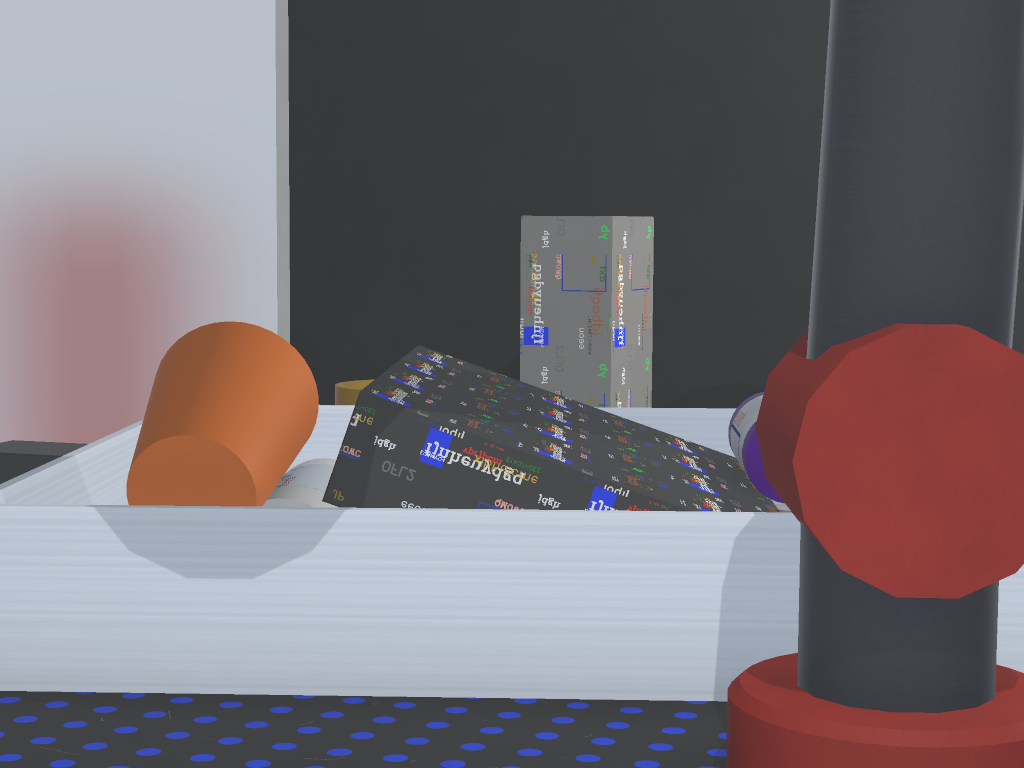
Between the box seen at 588,308 and the cup seen at 223,419, what's closest to the camera?
The cup
Camera-to-pixel 577,370 range? Answer in cm. A rough figure will do. Don't use digits.
One hundred twenty centimetres
What is the true 3D distance from the box seen at 588,308 to the cup seen at 223,419? Answer in cm. A rough figure will do. Don't use digits.
Forty-nine centimetres
Is pixel 193,428 or pixel 798,766 the nearer one?
Pixel 798,766
How far back from the lens is pixel 323,530? Answer in cm. A rough figure will do. Don't use digits.
Sixty-nine centimetres
